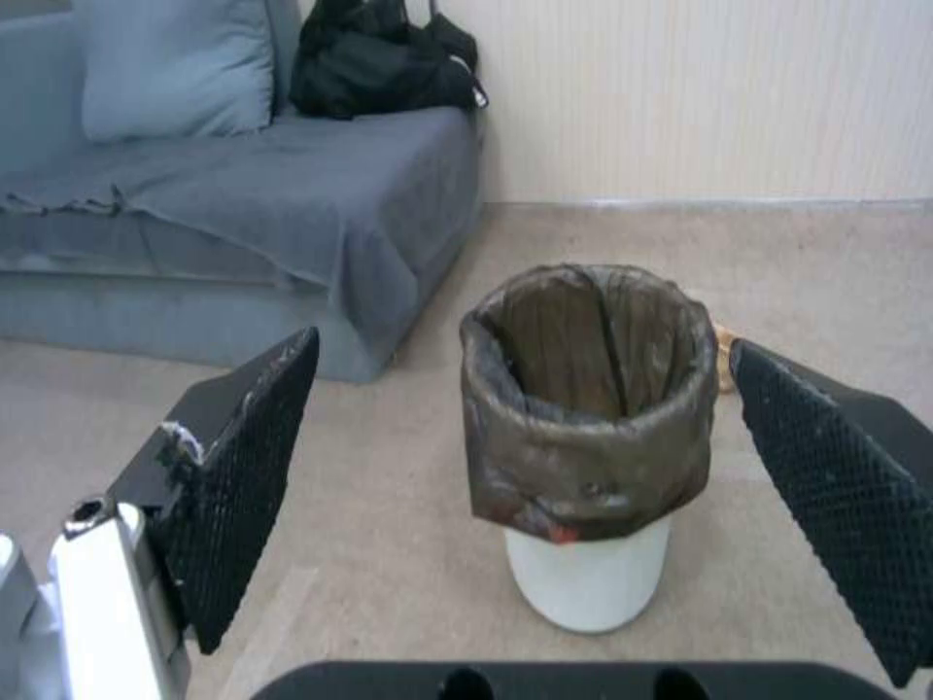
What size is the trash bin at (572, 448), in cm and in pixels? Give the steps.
True size ≈ 23.1 cm
Opposite edges: (467, 450), (709, 446)
Apparent size = √((709 − 467)² + (450 − 446)²) = 242 px
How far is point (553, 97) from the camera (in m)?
1.349
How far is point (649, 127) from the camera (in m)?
1.312
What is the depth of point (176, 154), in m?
1.145
